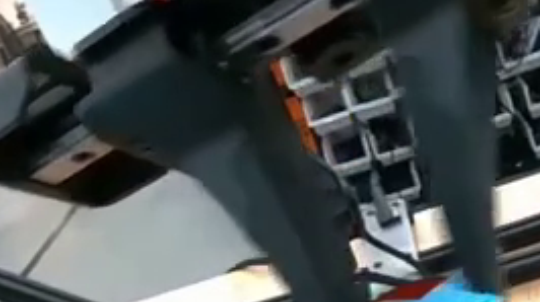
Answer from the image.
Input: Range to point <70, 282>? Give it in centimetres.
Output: 306.6
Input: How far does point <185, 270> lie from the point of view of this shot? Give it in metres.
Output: 2.731
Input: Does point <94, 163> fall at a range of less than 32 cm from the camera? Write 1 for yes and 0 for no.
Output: 1
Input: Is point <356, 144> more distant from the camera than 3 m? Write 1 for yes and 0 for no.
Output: 0
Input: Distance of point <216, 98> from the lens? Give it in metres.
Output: 0.143
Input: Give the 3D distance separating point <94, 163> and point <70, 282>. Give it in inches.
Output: 120.6
